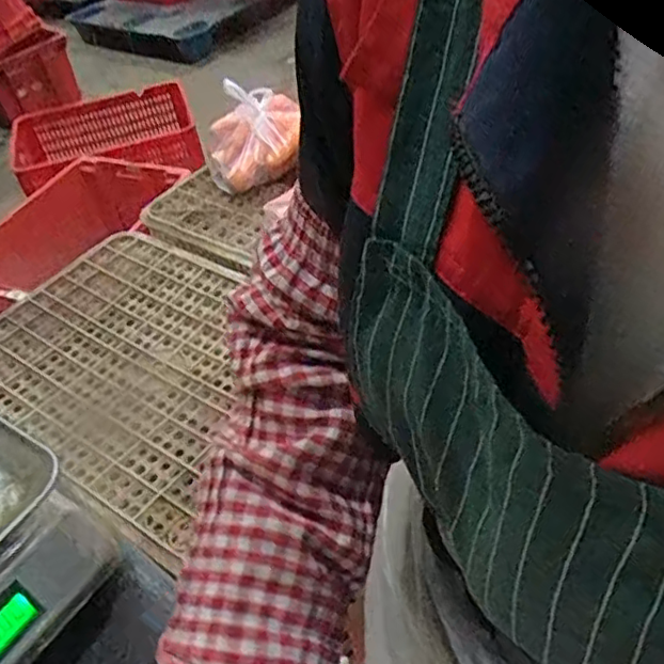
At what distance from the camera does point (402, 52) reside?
0.719 ft

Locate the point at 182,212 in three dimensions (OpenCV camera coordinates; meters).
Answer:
(-0.250, -0.198, 1.104)

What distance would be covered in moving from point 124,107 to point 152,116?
9.0 centimetres

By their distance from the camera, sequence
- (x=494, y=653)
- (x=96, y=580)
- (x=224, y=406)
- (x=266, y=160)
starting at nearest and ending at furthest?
(x=494, y=653) < (x=96, y=580) < (x=224, y=406) < (x=266, y=160)

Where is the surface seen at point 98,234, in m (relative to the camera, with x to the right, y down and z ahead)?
(-0.639, -0.268, 1.818)

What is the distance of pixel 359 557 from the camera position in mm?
335

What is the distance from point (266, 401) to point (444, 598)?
0.498ft

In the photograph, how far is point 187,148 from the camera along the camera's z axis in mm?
2053

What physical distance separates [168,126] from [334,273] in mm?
1674

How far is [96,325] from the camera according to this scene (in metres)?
0.970

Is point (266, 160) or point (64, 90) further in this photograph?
point (64, 90)

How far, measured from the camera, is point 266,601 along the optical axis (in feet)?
1.008

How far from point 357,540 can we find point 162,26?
216.6cm

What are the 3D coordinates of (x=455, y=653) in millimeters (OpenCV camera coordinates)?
(66, 172, 354)

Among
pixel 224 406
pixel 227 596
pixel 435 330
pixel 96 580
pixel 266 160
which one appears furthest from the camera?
pixel 266 160

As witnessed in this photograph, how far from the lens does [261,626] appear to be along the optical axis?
301mm

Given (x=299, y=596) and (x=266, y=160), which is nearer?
(x=299, y=596)

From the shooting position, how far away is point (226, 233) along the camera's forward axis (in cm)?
107.9

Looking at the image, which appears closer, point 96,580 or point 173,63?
point 96,580

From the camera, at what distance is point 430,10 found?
21.2 centimetres

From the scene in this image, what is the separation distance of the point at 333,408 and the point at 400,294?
0.386ft

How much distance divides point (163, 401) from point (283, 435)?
1.859ft

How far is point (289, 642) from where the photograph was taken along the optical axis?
304mm
